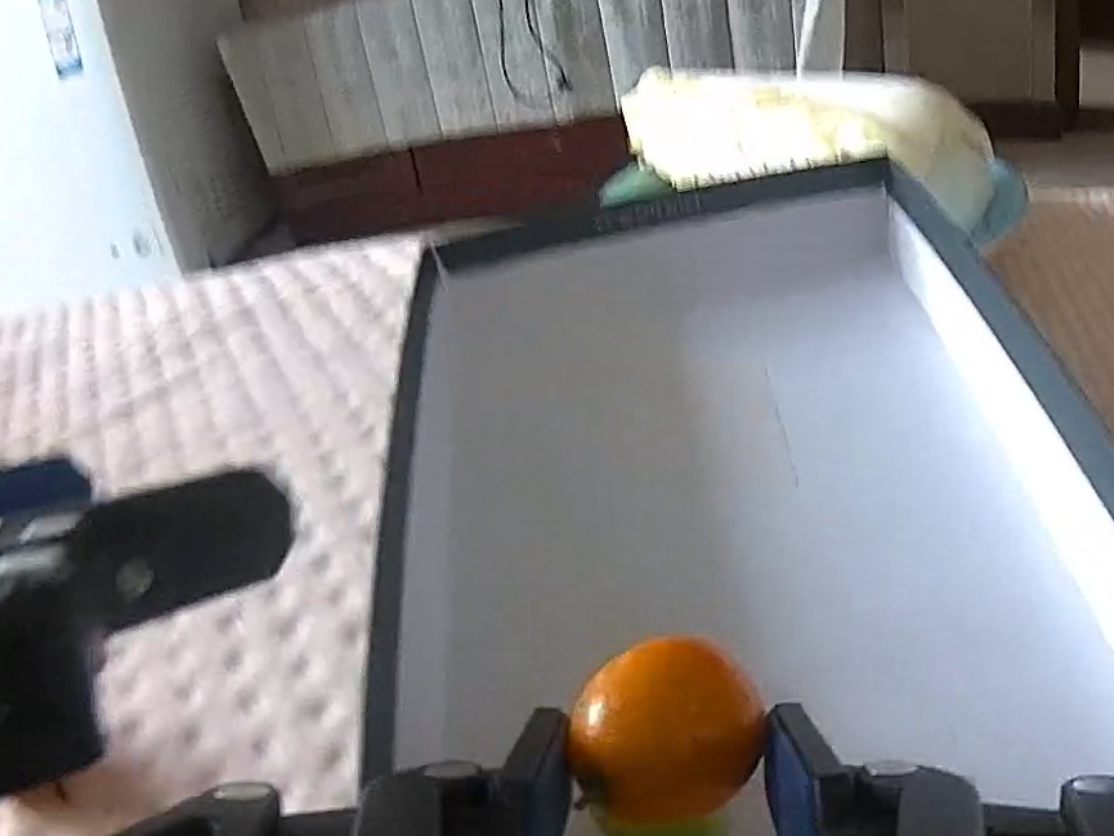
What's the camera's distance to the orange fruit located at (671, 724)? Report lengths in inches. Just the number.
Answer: 5.2
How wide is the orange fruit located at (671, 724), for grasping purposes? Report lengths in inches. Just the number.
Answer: 1.1
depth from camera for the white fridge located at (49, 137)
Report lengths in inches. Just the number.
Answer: 60.6
